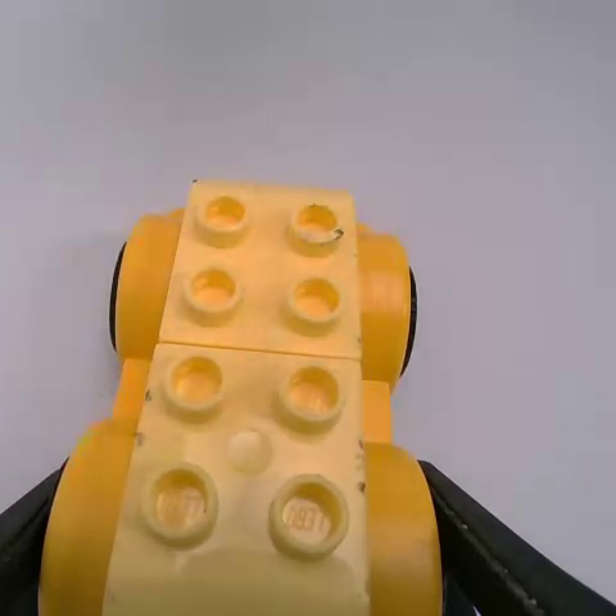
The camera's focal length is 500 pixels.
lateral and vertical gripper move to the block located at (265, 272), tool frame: Right by 4 millimeters / up by 42 millimeters.
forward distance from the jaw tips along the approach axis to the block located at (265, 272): 8 millimeters.
